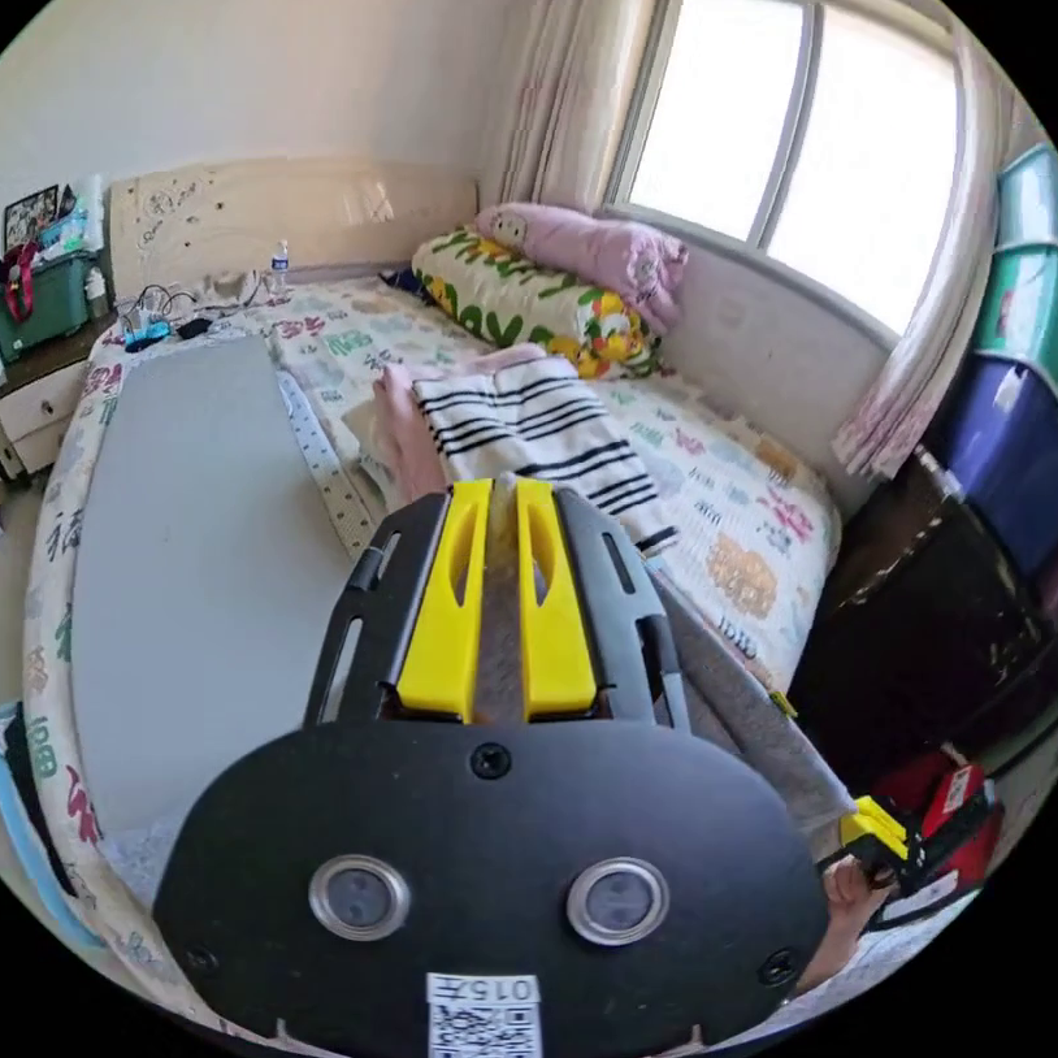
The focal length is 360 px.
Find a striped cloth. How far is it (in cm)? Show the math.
Pixel: (536, 421)
Edges: (413, 383), (647, 473)
Span in the image = √((647 − 413)² + (473 − 383)²) = 251 px
True span ≈ 36.3 cm
Distance from the camera = focal length × true span ÷ span in the image = 360 × 36.3 ÷ 251 = 52.1 cm
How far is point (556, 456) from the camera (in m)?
0.480
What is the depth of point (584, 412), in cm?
53.3
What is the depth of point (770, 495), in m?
0.876
